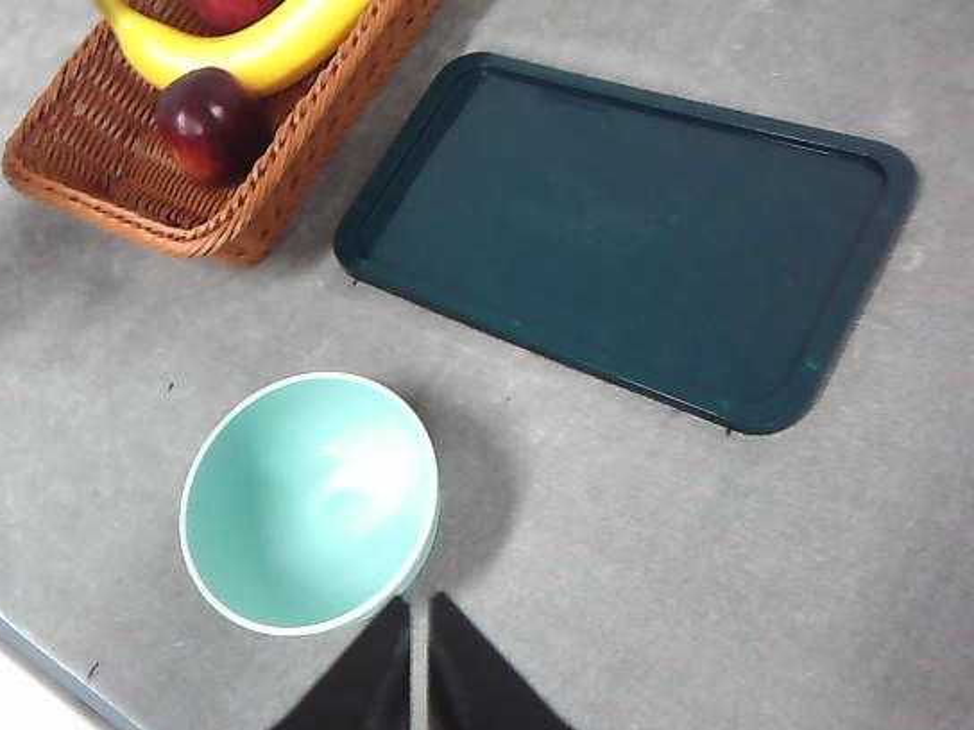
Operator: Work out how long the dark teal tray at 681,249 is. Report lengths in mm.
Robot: 267 mm
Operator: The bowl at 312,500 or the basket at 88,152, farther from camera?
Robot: The basket
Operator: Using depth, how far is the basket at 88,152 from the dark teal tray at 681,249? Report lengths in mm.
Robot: 374 mm
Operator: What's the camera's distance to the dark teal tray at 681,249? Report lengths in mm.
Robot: 404 mm
